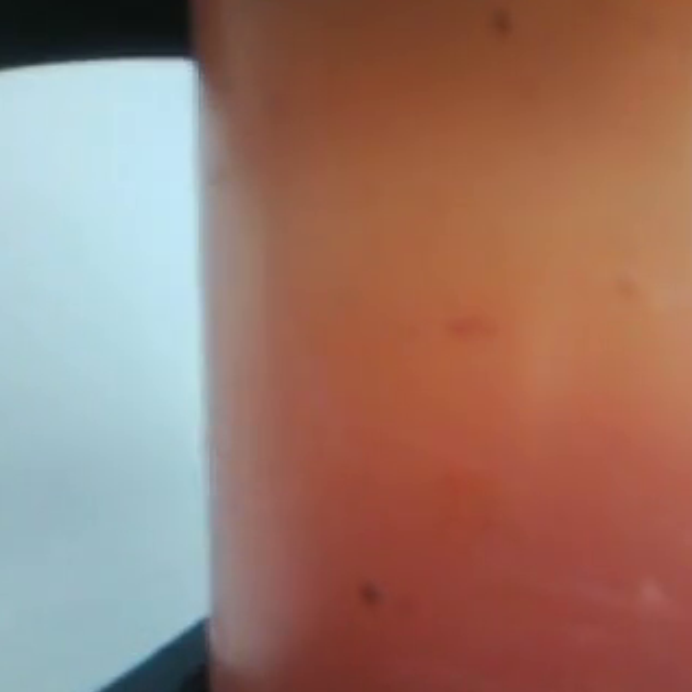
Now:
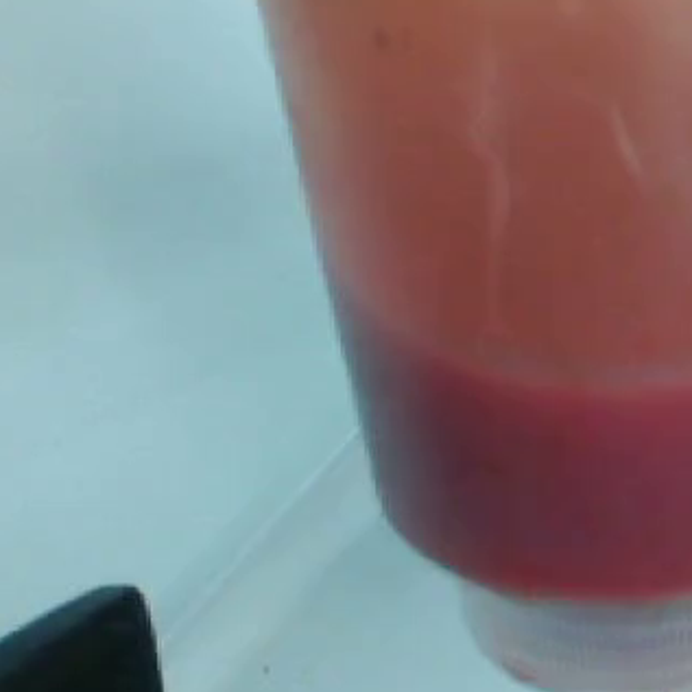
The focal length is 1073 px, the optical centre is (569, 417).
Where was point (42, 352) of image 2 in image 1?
out of view
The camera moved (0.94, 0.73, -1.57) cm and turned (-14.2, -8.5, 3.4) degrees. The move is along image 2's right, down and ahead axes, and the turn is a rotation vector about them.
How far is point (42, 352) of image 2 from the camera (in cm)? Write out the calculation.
Match in image 1: out of view, so can't triangulate
Estimated depth ≈ 32.9 cm
